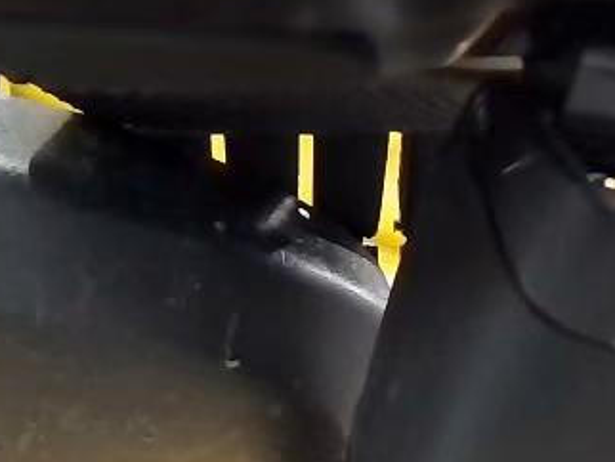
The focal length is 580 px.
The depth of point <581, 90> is 56 mm.
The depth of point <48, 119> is 92 mm.
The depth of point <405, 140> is 95 mm.
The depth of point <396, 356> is 79 mm.
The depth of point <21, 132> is 88 mm.
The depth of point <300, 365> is 90 mm.
